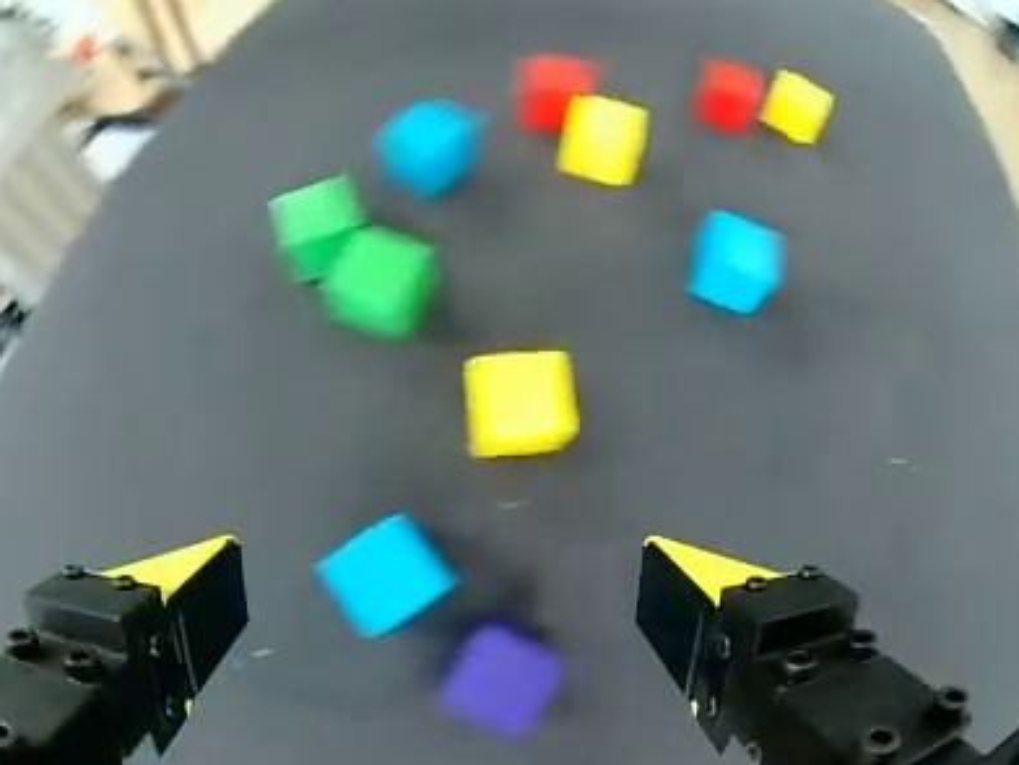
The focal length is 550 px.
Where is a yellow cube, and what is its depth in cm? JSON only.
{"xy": [523, 399], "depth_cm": 18.8}
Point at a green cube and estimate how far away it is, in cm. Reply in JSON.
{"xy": [315, 217], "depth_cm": 22.2}
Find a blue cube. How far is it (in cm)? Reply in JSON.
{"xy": [383, 578], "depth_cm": 16.2}
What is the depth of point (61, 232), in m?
0.505
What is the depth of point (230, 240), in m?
0.255
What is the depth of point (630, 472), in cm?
20.8
